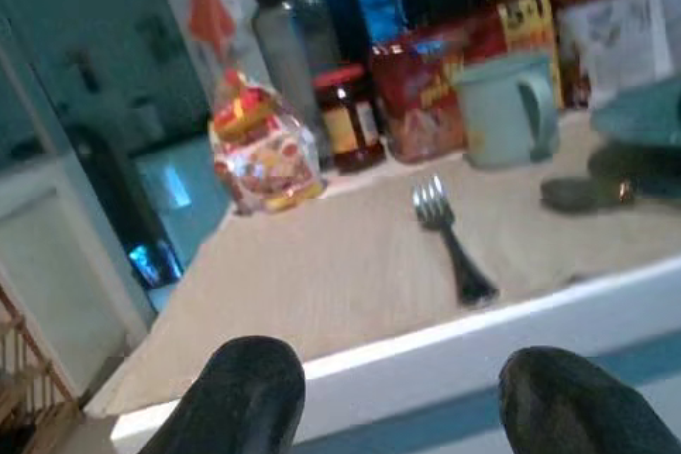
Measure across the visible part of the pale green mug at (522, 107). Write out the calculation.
True span ≈ 7.4 cm
Edges: (464, 120), (555, 101)
Apparent span = √((555 − 464)² + (120 − 101)²) = 93 px
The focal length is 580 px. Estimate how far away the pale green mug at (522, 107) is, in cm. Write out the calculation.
Depth = focal length × true span / apparent span = 580 × 7.4 / 93 = 46.2 cm
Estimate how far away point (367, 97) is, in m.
0.61
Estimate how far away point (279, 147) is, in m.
0.57
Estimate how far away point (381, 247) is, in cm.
40.7
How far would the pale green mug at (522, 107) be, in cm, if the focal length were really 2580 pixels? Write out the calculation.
Depth = focal length × true span / apparent span = 2580 × 7.4 / 93 = 205.3 cm
